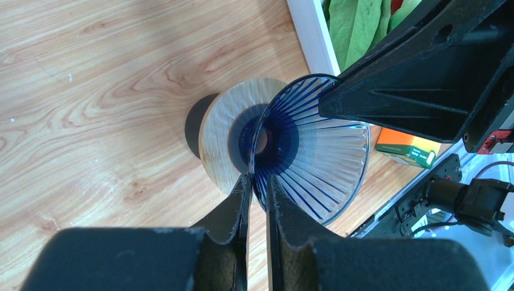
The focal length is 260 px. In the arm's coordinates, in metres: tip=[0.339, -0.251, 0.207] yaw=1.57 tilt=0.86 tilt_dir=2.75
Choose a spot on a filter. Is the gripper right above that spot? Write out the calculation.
Filter: pixel (309, 148)
Going straight down, the gripper lands at: (231, 163)
Error right in the picture ≈ 0.060 m
Error up in the picture ≈ 0.011 m
Picture right, in the arm's axes = (cos(yaw), sin(yaw)) = (cos(1.57), sin(1.57)) = (0.001, 1.000)
Picture up, in the arm's axes = (-sin(yaw), cos(yaw)) = (-1.000, 0.001)
Move = error right * picture right + error up * picture up = 0.060 * (0.001, 1.000) + 0.011 * (-1.000, 0.001) = (-0.011, 0.060) m
Goal = tip + move = (0.339, -0.251) + (-0.011, 0.060) = (0.328, -0.191) m
Distance to move = sqrt((-0.011)^2 + 0.060^2) = 0.061 m
Lined up (within 0.02 m)? 0.061 >= 0.02, so no
